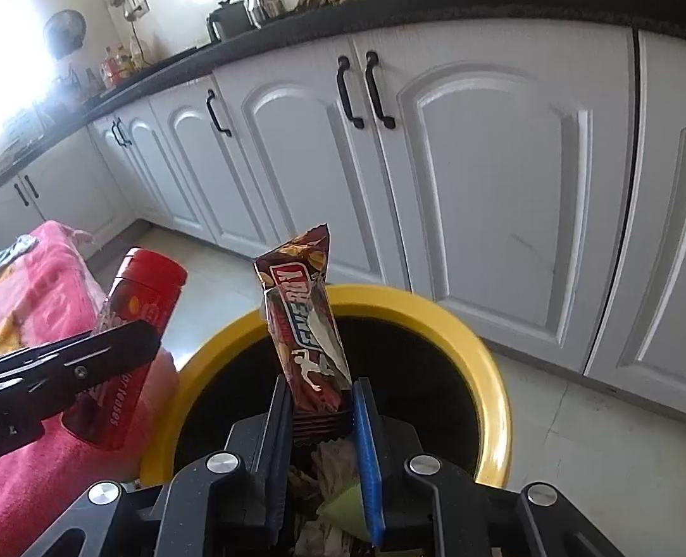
Q1. Guess how far the surface at column 456, row 150 is from the lens. Use cm. Format: JSON
A1. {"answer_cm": 53.0}

Q2. Say the depth of the surface at column 9, row 415. Use cm. Format: JSON
A2. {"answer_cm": 7.5}

Q3. Which has the larger depth value, the surface at column 221, row 479 or the surface at column 364, row 67? Format: JSON
A3. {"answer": "surface at column 364, row 67"}

